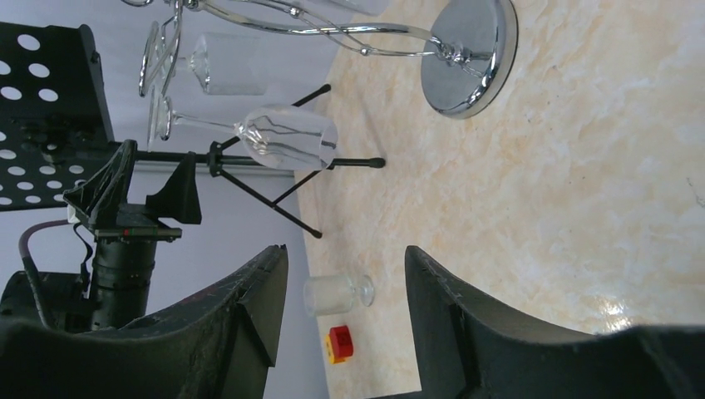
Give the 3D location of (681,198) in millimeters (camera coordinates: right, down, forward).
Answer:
(227, -3, 246)

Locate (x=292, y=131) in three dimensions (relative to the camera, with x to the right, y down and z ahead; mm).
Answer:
(-63, -73, 374)

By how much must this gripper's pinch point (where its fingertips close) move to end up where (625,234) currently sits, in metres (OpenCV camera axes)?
(0.217, 0.005, 0.128)

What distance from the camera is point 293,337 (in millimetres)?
942

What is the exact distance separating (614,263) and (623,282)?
15 mm

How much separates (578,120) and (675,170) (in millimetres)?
86

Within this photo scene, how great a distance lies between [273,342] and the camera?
0.404ft

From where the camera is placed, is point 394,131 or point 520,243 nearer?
point 520,243

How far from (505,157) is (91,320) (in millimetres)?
467

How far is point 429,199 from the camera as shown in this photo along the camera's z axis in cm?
50.4

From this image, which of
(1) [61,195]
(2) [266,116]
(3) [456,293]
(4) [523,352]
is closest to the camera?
(4) [523,352]

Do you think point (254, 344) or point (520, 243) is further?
point (520, 243)

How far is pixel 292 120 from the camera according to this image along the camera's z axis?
14.64 inches

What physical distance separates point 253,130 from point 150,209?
0.166 m

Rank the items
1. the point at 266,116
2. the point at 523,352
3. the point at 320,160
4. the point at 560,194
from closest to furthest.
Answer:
the point at 523,352 < the point at 560,194 < the point at 266,116 < the point at 320,160

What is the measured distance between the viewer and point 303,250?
1.071m

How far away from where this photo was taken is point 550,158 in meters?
0.336

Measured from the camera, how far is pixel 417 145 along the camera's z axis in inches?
20.98

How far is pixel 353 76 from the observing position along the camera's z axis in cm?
74.0

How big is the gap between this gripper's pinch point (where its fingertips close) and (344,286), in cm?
52.4

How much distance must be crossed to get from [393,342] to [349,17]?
2.128 feet

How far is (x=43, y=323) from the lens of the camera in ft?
1.106

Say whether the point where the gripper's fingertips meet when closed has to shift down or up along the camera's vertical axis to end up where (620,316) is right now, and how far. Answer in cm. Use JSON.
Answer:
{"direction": "down", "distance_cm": 7.0}

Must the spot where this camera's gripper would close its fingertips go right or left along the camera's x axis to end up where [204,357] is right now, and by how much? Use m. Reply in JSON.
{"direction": "left", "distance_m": 0.024}

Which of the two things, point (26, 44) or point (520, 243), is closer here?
point (520, 243)

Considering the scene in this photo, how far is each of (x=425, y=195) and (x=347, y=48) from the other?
409 mm

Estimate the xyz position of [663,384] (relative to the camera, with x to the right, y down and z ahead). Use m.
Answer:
(0.027, 0.016, 0.031)
